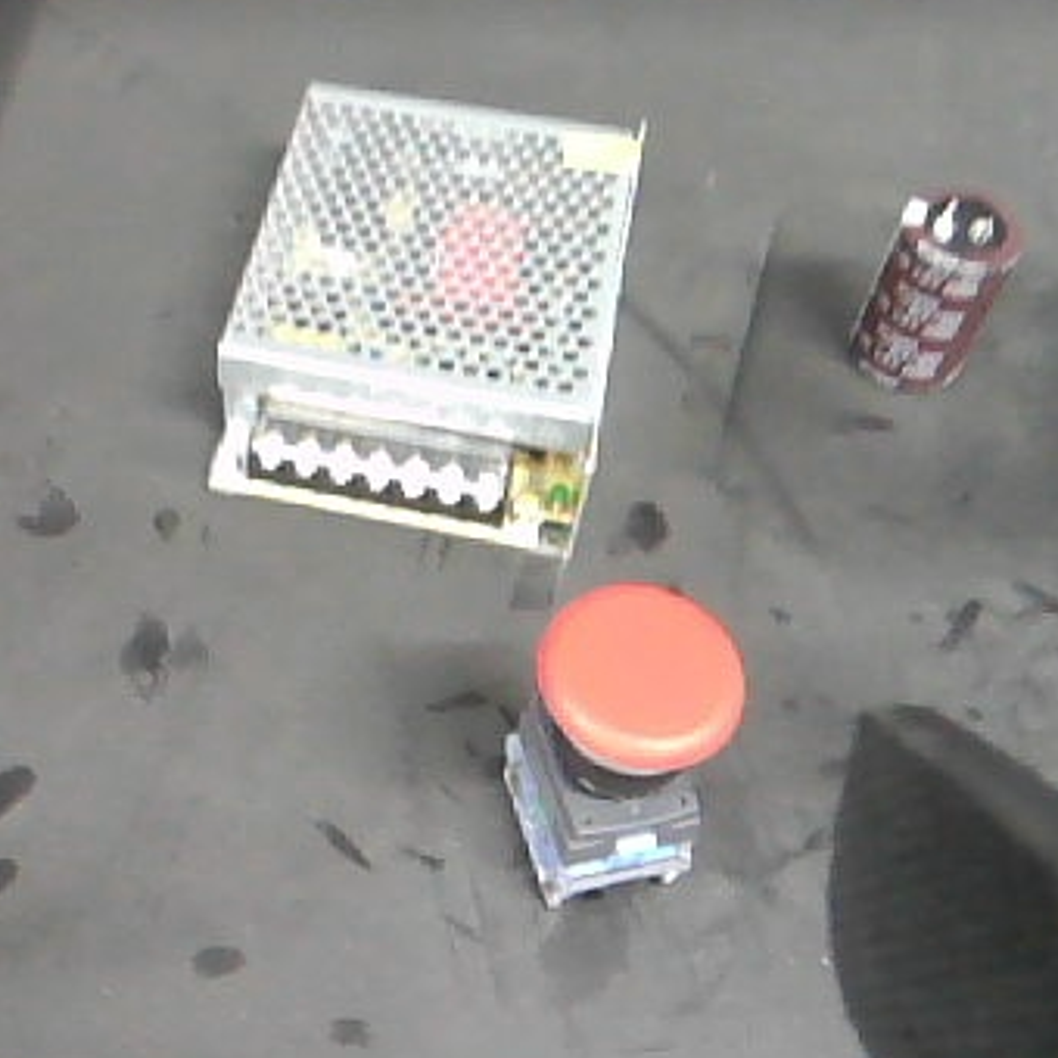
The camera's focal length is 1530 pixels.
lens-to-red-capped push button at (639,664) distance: 293 millimeters.
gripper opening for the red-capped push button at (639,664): 38 millimeters.
